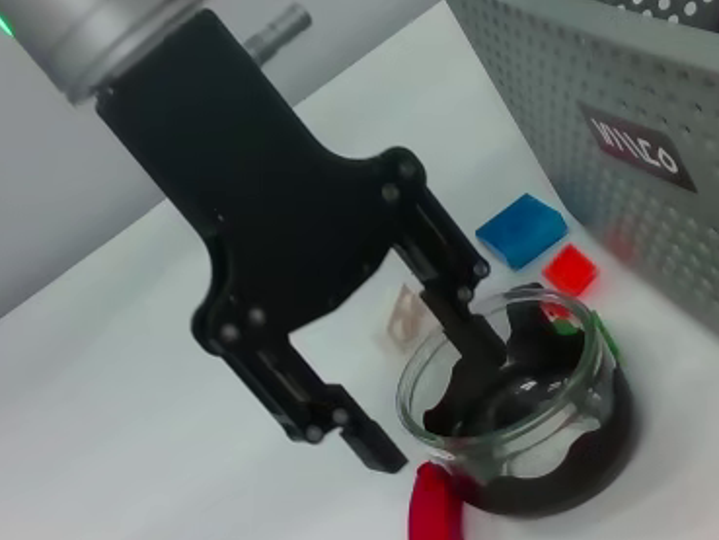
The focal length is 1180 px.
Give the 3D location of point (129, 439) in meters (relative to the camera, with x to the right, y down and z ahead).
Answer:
(-0.117, 0.087, 0.599)

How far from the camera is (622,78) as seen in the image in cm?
33.6

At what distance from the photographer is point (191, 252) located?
0.727 metres

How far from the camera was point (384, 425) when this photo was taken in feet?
1.643

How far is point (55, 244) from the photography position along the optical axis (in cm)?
83.4

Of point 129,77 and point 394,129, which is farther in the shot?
point 394,129

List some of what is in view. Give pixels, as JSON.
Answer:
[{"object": "clear glass teacup", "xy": [530, 429]}]

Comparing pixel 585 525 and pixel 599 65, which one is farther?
pixel 585 525

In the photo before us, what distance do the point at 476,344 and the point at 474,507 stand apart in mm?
62

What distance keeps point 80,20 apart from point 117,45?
0.040 ft

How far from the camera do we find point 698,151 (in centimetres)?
33.0

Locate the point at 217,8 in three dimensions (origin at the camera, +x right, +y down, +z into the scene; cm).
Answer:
(-9.9, -18.2, 81.2)

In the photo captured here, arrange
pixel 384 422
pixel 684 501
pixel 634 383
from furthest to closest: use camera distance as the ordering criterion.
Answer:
pixel 384 422 → pixel 634 383 → pixel 684 501

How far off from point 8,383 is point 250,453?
25.3 centimetres

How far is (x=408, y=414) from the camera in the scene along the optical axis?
425 millimetres

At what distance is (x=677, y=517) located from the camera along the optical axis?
0.389 metres

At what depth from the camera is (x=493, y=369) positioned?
44.5cm

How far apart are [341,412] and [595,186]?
0.136m
